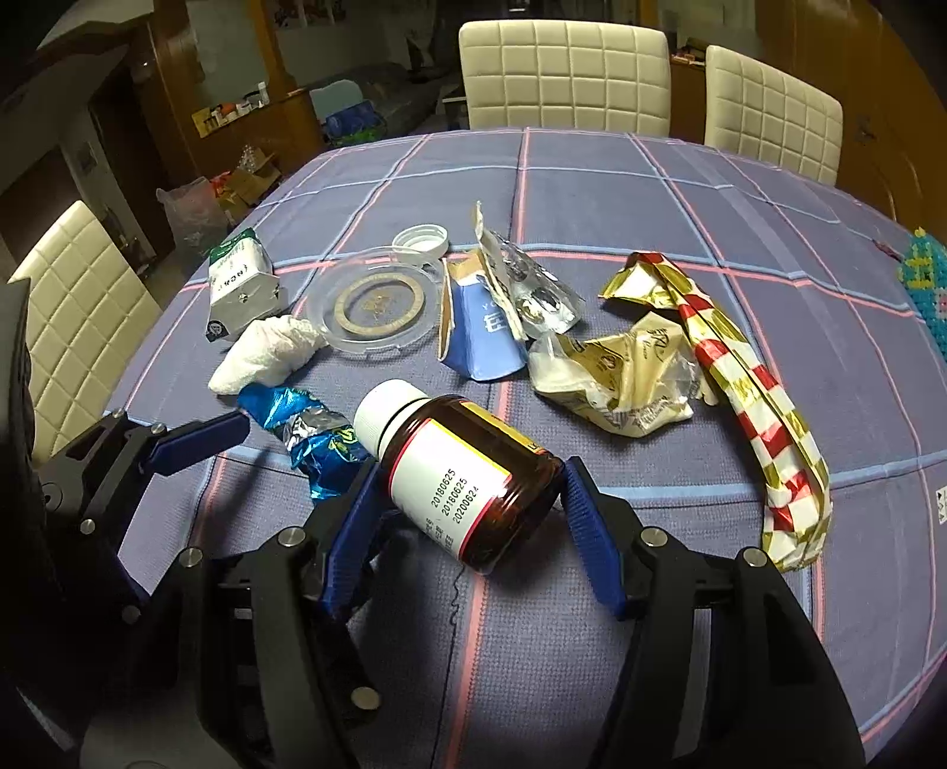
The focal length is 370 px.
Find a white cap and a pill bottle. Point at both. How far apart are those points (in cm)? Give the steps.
White cap: pixel (386, 401), depth ≈ 12.2 cm
Pill bottle: pixel (474, 484), depth ≈ 9.4 cm
Gap across the image ≈ 3.6 cm
Depth gap = 12.2 - 9.4 = 2.8 cm
Straight-line distance = sqrt(gap across the image^2 + depth gap^2) = sqrt(3.6^2 + 2.8^2) = 4.6 cm
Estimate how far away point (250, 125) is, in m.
1.563
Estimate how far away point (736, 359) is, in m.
0.129
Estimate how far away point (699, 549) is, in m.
0.116
